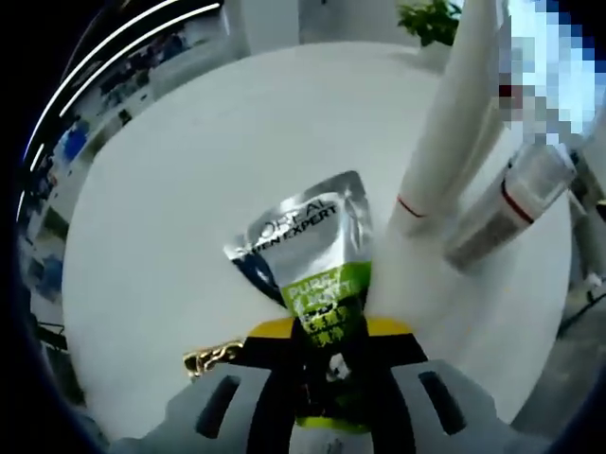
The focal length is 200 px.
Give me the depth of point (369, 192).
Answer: Close to 0.182 m.
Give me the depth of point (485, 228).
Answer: Close to 0.094 m.
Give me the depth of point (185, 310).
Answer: Close to 0.131 m.
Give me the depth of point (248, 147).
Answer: Close to 0.223 m.
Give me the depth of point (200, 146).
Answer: Close to 0.236 m.
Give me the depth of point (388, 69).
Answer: Close to 0.408 m.
